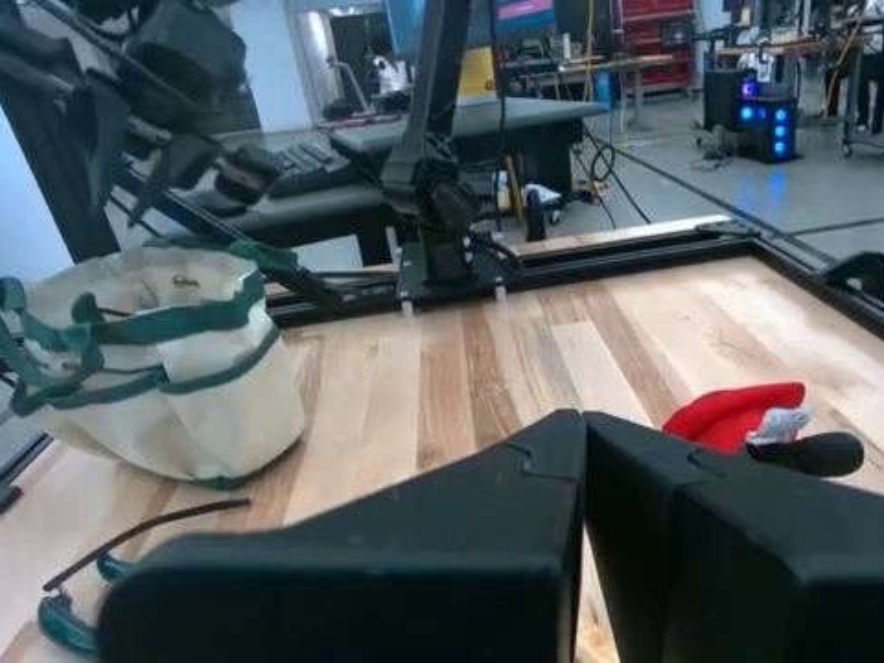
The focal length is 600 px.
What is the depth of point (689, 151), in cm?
494.4
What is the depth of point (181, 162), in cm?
41.3
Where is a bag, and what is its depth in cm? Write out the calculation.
Position in the image: (153, 371)
Opposite edges: (17, 374), (289, 357)
Span in pixels = sqrt((289 - 17)**2 + (374 - 357)**2) = 273 px
Real span ~ 17.3 cm
Depth = focal length * real span / span in pixels = 600 * 17.3 / 273 = 38.0 cm
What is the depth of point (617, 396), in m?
0.48
